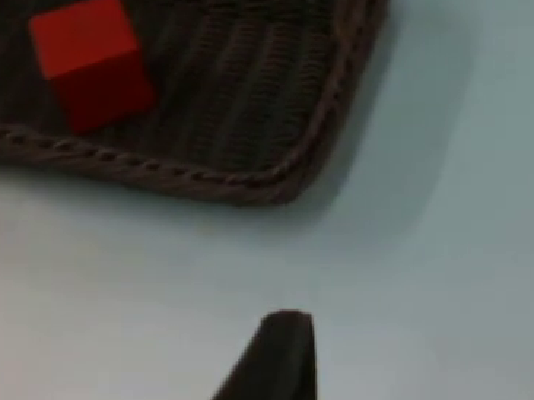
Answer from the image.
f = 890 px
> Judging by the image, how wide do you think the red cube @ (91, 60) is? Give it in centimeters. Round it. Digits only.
5
